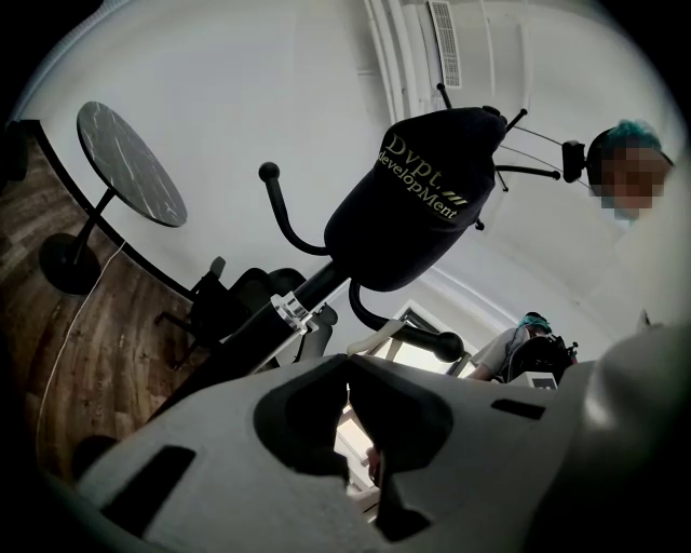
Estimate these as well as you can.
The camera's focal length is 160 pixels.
Input: What depth does the camera see the spot at pixel <235, 219> at? Round it. Tell me briefly.
Output: Roughly 116 centimetres.
Input: Tell me the distance from the camera to the spot at pixel <458, 205>. Round it. Tell me briefly.
Output: 10 centimetres.
Input: In this picture, how far from the camera is the spot at pixel <317, 149>? Round it. Tell me briefly.
Output: 128 centimetres.
Input: camera to the spot at pixel <371, 175> distance pls
Round it. Tell me briefly.
Output: 14 centimetres from the camera.
Input: What's the camera's distance to the spot at pixel <338, 315>? Round it. Tell me briefly.
Output: Estimated at 188 centimetres.
Input: depth from camera for the spot at pixel <463, 293>
Round it. Tell me briefly.
Output: The depth is 139 centimetres.
Input: The spot at pixel <326, 337> — depth? Round it. Tell me briefly.
Output: The spot at pixel <326, 337> sits about 158 centimetres away.
Input: Tell me the distance between the spot at pixel <371, 175> and the spot at pixel <235, 219>. Round it. Tell me briefly.
Output: Just about 143 centimetres.
